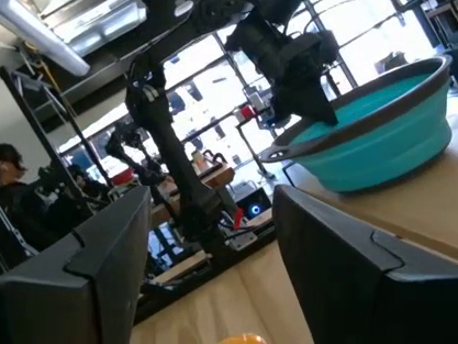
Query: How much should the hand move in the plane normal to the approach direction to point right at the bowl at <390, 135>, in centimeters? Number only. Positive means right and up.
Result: 17.2, -4.9
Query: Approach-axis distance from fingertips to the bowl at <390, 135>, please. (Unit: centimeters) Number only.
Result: 20.4
